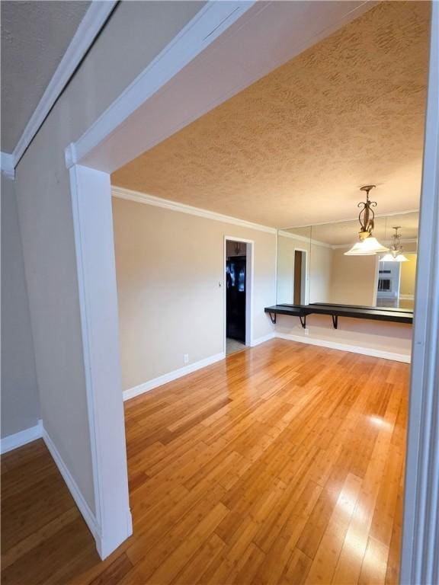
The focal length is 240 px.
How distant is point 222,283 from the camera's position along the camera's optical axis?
157 inches

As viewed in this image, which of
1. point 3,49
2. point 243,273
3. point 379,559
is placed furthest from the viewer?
point 243,273

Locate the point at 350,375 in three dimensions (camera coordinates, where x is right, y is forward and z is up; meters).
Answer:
(1.88, 3.45, -1.19)

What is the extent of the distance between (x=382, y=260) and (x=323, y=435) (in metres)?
3.03

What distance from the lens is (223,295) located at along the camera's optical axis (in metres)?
4.04

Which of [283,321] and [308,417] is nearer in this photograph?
[308,417]

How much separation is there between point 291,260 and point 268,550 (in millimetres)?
4583

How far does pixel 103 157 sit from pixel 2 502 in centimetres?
227

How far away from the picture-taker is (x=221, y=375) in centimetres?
344

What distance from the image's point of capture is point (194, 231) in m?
3.47

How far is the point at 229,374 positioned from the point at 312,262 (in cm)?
285

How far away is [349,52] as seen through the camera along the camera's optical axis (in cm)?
103

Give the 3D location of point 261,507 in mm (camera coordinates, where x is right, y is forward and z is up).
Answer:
(266, 1542, -1380)

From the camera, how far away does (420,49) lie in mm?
1015

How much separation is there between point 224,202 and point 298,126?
65.3 inches

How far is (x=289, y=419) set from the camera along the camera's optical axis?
7.96 ft

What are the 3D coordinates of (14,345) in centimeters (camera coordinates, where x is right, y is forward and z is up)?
(-178, 209, -46)

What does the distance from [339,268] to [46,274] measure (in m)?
4.51

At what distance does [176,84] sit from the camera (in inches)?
25.9

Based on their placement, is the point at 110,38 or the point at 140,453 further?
the point at 140,453

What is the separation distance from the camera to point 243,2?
486 millimetres

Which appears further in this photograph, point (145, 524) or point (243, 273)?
point (243, 273)

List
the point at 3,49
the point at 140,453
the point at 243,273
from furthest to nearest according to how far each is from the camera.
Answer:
1. the point at 243,273
2. the point at 140,453
3. the point at 3,49
